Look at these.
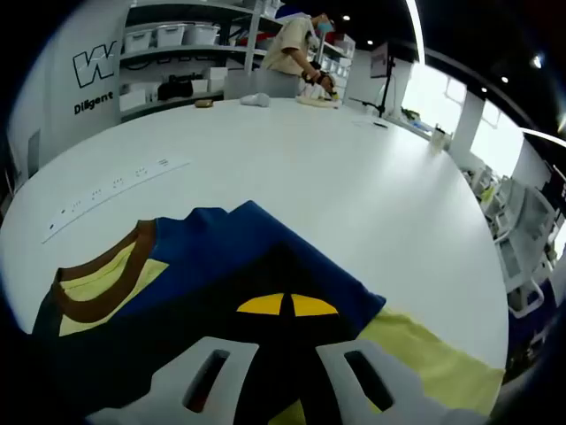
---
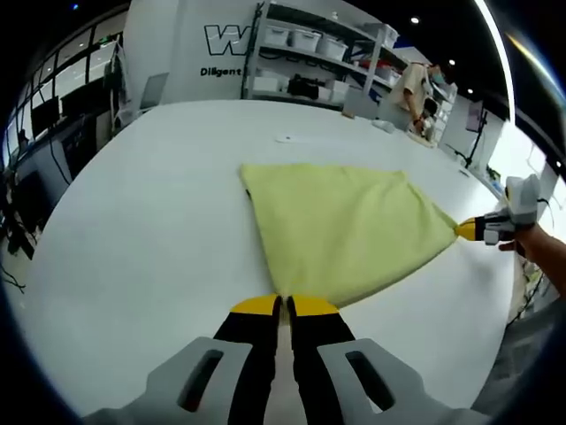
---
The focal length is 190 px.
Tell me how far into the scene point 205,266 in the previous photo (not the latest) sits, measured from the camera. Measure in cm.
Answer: 12.2
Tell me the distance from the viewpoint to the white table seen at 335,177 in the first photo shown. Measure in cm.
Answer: 27.0
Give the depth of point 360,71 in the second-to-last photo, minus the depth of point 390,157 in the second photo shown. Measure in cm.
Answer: 341.5
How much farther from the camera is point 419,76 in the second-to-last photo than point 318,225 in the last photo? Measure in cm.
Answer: 290.5
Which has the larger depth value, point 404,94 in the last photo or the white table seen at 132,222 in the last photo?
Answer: point 404,94 in the last photo
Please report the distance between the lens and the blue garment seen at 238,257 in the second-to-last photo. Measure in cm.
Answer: 13.0
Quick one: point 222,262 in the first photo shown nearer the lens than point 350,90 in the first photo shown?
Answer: yep
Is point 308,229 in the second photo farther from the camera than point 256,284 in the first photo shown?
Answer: yep
